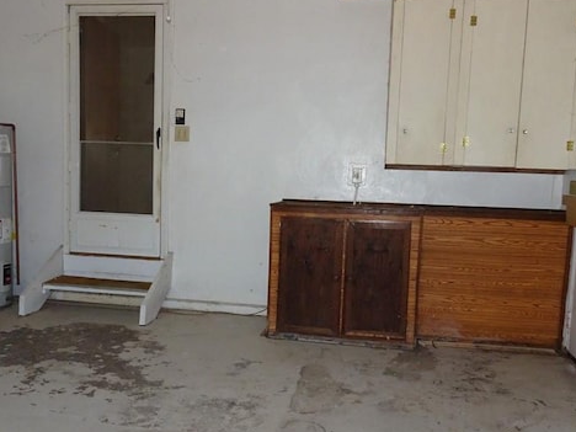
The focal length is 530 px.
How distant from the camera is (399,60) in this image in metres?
3.80

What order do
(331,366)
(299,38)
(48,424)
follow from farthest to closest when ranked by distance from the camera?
(299,38)
(331,366)
(48,424)

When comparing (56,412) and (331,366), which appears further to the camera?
(331,366)

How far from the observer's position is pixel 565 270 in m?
3.53

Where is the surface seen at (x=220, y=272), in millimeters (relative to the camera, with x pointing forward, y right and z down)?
(4399, -557, 469)

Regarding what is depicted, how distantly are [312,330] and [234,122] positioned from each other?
176cm

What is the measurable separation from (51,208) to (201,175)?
1.37 metres

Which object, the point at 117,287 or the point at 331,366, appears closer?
the point at 331,366

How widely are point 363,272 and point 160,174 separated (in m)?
1.89

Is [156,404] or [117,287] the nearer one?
[156,404]

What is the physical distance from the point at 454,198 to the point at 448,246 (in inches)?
25.8

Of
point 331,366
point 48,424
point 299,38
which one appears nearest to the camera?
point 48,424

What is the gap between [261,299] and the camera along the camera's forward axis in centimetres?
436

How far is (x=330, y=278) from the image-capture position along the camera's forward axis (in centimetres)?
365

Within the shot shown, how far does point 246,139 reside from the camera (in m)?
4.29

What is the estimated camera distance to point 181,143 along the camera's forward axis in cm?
436

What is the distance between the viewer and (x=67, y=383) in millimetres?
2850

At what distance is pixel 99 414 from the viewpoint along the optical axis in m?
2.50

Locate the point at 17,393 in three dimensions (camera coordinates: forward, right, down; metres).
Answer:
(2.70, -1.39, 0.91)

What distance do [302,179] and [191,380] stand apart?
189cm

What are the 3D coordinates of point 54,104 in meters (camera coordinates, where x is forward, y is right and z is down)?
(4.48, -1.97, -0.94)

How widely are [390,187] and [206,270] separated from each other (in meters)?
1.64

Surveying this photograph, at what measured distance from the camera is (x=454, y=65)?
12.3ft
